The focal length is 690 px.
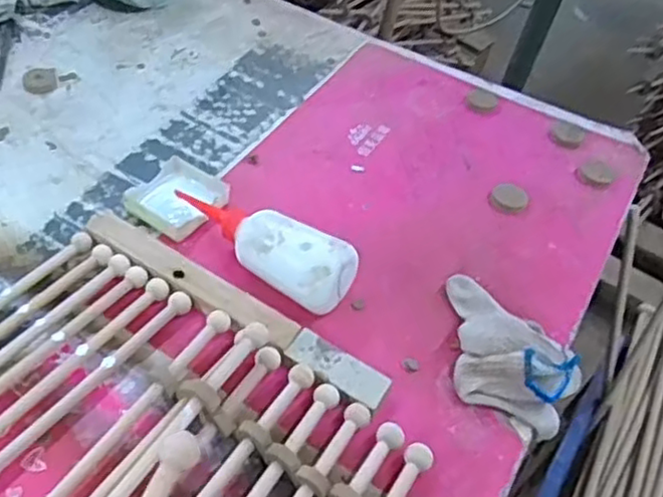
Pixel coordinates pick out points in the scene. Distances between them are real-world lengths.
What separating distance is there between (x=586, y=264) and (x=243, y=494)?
1.270 feet

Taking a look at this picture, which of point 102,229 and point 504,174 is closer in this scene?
point 102,229

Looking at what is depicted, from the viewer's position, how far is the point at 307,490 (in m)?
0.464

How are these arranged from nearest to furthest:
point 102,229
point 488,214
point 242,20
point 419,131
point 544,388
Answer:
point 544,388 → point 102,229 → point 488,214 → point 419,131 → point 242,20

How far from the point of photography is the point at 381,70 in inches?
32.55

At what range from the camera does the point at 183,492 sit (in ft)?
1.543

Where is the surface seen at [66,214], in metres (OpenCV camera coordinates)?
(-0.243, -0.031, 0.614)

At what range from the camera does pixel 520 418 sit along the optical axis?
537 mm

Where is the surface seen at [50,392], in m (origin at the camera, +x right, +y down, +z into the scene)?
(-0.207, 0.106, 0.493)

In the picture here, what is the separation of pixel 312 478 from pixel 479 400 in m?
0.150

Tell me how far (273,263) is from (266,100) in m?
0.274

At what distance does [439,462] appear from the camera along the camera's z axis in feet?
1.650

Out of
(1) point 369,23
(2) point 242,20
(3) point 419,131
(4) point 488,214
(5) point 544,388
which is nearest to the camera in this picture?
(5) point 544,388

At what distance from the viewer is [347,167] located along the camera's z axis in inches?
27.98

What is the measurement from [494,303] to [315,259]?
15.7 centimetres

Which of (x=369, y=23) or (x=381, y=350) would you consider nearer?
(x=381, y=350)

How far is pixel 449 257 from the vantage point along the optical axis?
2.136ft

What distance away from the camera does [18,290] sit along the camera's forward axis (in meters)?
0.540

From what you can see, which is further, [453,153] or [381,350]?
[453,153]

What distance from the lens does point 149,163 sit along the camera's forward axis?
67.0 centimetres

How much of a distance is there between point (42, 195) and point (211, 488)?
32.7 cm

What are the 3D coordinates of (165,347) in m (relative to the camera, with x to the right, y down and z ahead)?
(-0.132, 0.079, 0.540)

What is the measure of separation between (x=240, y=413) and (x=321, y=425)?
0.200 feet
